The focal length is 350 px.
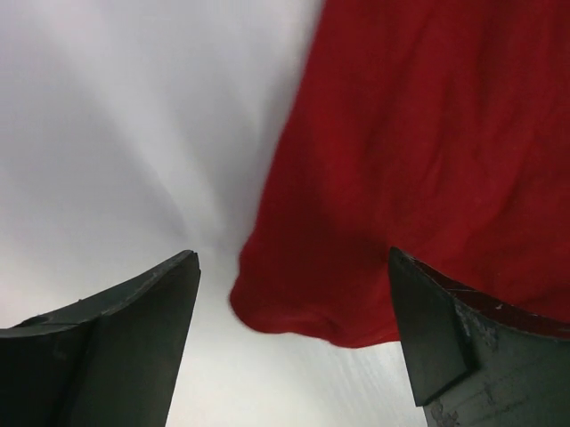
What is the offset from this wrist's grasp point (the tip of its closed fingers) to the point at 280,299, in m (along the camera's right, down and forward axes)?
(-0.005, 0.021, 0.016)

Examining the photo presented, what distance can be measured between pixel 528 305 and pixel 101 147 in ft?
0.68

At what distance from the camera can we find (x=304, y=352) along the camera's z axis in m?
0.19

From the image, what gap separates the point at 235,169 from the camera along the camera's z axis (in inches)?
5.75

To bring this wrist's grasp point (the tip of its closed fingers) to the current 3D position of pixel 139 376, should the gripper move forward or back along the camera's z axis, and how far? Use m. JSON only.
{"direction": "back", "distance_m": 0.056}

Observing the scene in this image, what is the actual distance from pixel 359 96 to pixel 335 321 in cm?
10.6

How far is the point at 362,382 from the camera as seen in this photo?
0.685ft

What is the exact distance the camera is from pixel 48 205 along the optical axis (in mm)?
147

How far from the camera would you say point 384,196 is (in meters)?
0.15

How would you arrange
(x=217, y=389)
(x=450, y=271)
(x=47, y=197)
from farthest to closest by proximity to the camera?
(x=217, y=389)
(x=450, y=271)
(x=47, y=197)

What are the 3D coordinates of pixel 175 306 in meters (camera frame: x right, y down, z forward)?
(-0.039, 0.032, 0.120)

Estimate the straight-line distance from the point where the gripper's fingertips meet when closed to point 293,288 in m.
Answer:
0.02

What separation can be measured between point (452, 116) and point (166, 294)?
125mm

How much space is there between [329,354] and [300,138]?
0.13m

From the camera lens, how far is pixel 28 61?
12.3cm

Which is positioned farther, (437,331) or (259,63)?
(259,63)

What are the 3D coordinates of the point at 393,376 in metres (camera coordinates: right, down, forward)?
(0.063, 0.098, 0.209)

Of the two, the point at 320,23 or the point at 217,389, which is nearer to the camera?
the point at 320,23

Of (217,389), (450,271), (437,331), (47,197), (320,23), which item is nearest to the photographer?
(437,331)

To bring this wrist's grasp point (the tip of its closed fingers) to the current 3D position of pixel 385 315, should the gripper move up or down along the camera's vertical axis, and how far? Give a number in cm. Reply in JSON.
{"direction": "down", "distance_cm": 3.1}

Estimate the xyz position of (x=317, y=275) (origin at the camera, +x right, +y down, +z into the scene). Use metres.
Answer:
(0.013, 0.029, 0.163)

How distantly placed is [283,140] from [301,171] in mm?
14

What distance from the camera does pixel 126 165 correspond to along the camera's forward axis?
14.2 cm

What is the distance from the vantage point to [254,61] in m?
0.13

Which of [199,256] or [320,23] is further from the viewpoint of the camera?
[199,256]

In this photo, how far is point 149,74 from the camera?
0.13 m

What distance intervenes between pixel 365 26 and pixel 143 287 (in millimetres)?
114
